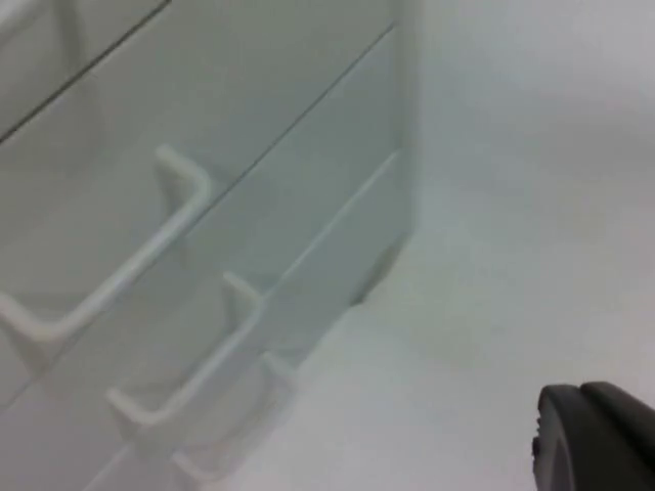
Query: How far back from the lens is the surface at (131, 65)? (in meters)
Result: 0.178 meters
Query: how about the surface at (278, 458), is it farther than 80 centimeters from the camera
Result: no
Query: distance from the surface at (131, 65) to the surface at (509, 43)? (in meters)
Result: 0.396 meters
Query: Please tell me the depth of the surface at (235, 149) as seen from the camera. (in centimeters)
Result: 23.2 centimeters
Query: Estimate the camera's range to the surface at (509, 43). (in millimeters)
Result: 502 millimeters
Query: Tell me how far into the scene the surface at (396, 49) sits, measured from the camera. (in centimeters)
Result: 28.2 centimeters
